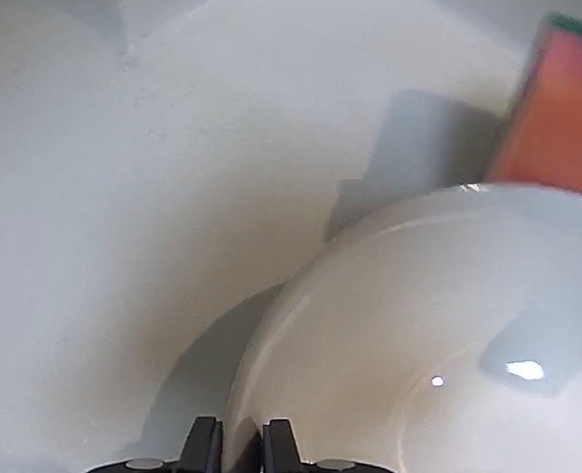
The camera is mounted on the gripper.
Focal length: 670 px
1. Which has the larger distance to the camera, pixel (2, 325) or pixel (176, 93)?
That's pixel (176, 93).
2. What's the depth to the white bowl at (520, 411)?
Approximately 8.2 inches.
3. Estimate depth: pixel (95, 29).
The depth is 12.5 inches.
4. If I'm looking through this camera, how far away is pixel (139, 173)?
10.5 inches from the camera.
